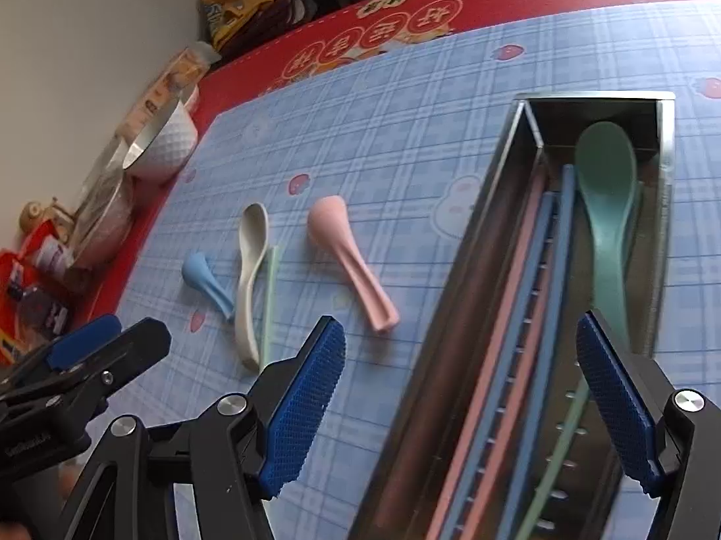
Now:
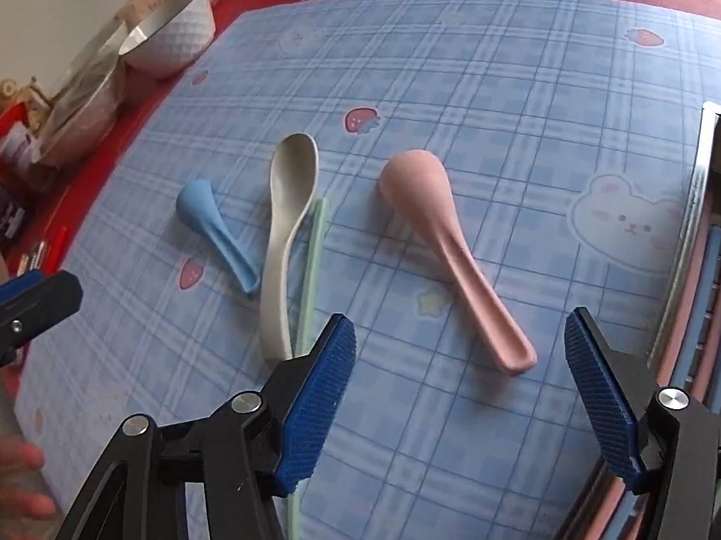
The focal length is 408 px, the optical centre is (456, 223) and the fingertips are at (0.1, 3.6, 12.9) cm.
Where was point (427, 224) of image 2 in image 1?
[332, 247]
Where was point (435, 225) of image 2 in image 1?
[336, 246]
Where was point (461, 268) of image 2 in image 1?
[356, 272]
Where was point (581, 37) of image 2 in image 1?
[454, 71]
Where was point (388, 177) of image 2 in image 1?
[310, 220]
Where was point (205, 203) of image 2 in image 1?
[200, 268]
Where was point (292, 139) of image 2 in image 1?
[250, 208]
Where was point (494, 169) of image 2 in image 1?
[382, 196]
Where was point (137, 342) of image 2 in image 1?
[165, 379]
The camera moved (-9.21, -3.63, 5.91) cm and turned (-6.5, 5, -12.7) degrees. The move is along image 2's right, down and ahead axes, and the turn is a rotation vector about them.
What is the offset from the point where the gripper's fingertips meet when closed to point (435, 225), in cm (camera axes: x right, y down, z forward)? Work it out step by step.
Match in image 1: (336, 246)
Lens distortion: small
Without the rotation = (336, 246) rotated by (6.5, -5, 12.7) degrees = (299, 168)
Disparity in x = 299 − 435 = -136 px
Pixels from centre = 299 − 456 = -157 px
Depth = (focal length × move right − pixels from centre × move ahead) / disparity = (408 × (-9.21) − (-157) × 5.91) / (-136) = (-3757.68 − (-927.87)) / (-136) = -2829.81 / (-136) = 20.8 cm
Right of the camera = (x − centre x) × depth / focal length = (435 − 456) × 20.8 / 408 = -1.1 cm
Down from the camera = (y − centre y) × depth / focal length = (225 − 223) × 20.8 / 408 = 0.1 cm
From the fingertips = (right, down, depth) − fingertips = (-1.1, 0.1, 20.8) − (0.1, 3.6, 12.9) = (-1.2, -3.5, 7.9) cm
Between the fingers? no
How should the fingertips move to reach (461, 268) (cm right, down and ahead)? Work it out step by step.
Match in image 1: (356, 272)
Lens distortion: small
Without the rotation = (356, 272) rotated by (6.5, -5, 12.7) degrees = (315, 199)
Disparity in x = 315 − 461 = -146 px
Pixels from centre = 315 − 456 = -141 px
Depth = (focal length × move right − pixels from centre × move ahead) / disparity = (408 × (-9.21) − (-141) × 5.91) / (-146) = (-3757.68 − (-833.31)) / (-146) = -2924.37 / (-146) = 20.0 cm
Right of the camera = (x − centre x) × depth / focal length = (461 − 456) × 20.0 / 408 = 0.2 cm
Down from the camera = (y − centre y) × depth / focal length = (268 − 223) × 20.0 / 408 = 2.2 cm
From the fingertips = (right, down, depth) − fingertips = (0.2, 2.2, 20.0) − (0.1, 3.6, 12.9) = (0.1, -1.4, 7.1) cm
Between the fingers? no
